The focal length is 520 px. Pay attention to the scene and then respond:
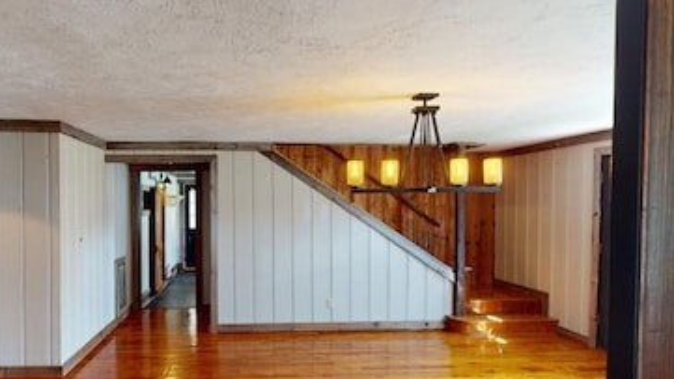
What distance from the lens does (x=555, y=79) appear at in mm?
3484

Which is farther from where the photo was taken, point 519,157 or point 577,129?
point 519,157

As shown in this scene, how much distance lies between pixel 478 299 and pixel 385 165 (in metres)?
3.56

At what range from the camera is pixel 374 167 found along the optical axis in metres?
7.09

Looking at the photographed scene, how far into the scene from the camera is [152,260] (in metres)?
8.59

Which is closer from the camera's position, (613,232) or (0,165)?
(613,232)

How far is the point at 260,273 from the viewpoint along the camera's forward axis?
6282 millimetres

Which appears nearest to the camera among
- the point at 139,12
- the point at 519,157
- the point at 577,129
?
the point at 139,12

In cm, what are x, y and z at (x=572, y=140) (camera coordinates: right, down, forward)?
(258, -52, 628)

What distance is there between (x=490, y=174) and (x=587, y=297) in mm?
3080

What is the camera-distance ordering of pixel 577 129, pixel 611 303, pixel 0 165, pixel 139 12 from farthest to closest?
pixel 577 129 → pixel 0 165 → pixel 139 12 → pixel 611 303

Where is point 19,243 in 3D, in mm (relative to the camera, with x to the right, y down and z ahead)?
(-2896, 491, 4345)

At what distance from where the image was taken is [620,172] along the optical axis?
30.4 inches

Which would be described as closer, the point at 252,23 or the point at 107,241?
the point at 252,23

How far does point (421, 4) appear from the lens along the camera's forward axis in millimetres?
2112

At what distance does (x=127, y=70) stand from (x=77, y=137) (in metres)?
2.45

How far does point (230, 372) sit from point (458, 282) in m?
3.25

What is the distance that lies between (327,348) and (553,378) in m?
2.16

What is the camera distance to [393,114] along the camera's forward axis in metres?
4.62

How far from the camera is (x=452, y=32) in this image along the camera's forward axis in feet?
8.12

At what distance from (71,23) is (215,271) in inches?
174

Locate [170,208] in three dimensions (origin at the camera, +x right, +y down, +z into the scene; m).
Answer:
(-3.72, 0.42, 11.10)

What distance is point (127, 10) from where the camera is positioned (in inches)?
78.0
